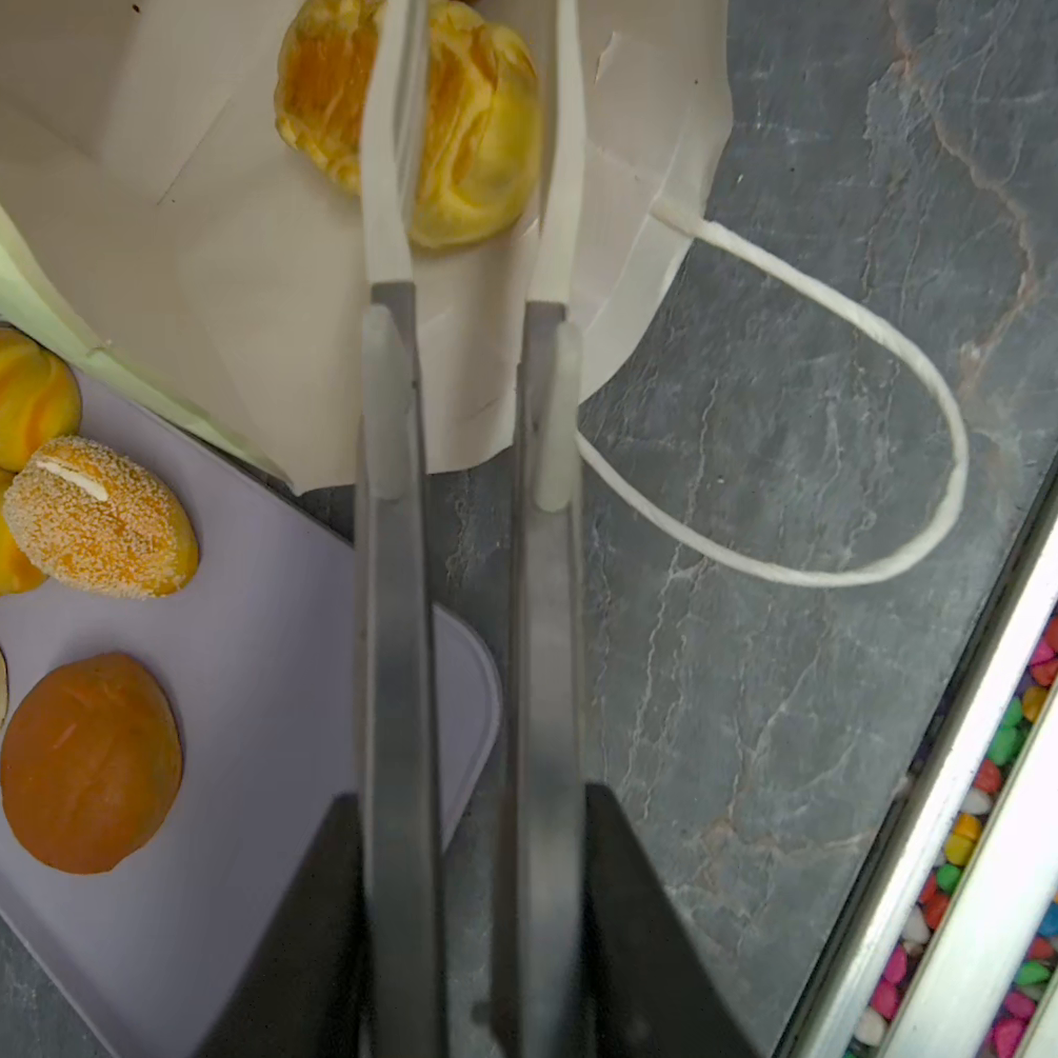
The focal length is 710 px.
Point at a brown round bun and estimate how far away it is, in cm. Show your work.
Pixel: (91, 766)
Edges: (1, 796), (178, 737)
Size in the image = sqrt((178 - 1)**2 + (796 - 737)**2) = 187 px
Physical size ~ 8.6 cm
Distance from the camera = focal length * physical size / size in the image = 710 * 8.6 / 187 = 32.7 cm
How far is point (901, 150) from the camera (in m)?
0.245
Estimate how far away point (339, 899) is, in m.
0.072
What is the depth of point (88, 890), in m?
0.377
